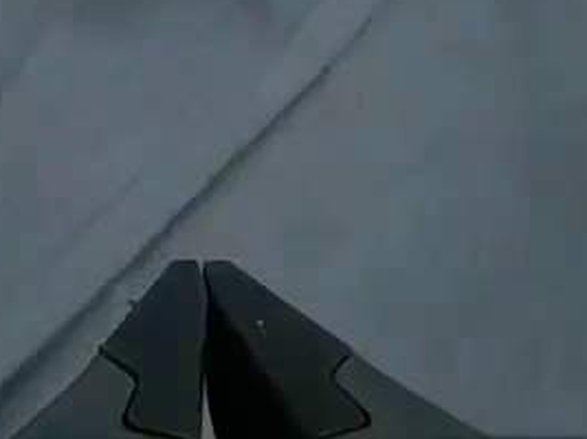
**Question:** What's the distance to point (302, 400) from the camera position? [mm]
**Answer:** 67

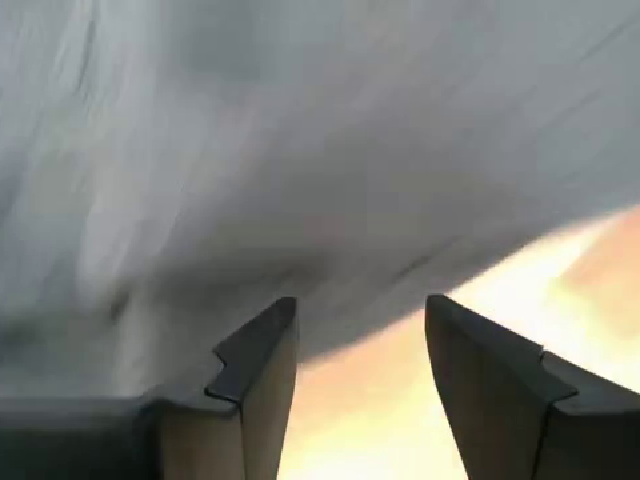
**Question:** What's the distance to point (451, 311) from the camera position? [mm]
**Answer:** 93

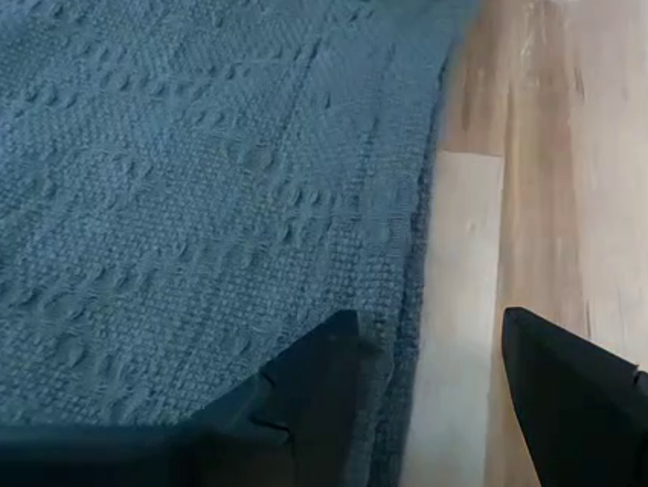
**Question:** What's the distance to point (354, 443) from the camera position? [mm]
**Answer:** 107

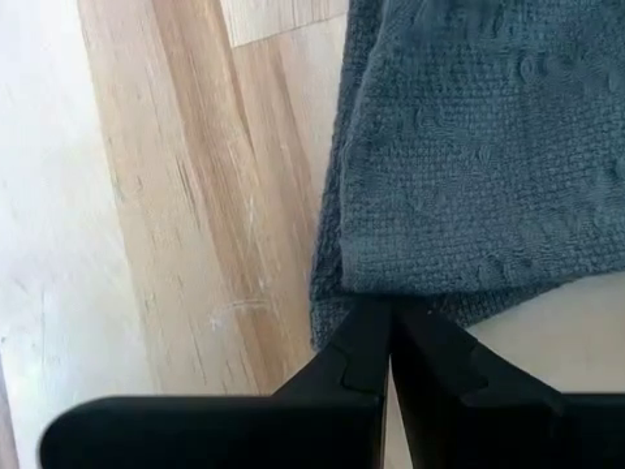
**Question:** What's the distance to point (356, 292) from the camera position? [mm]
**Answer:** 101

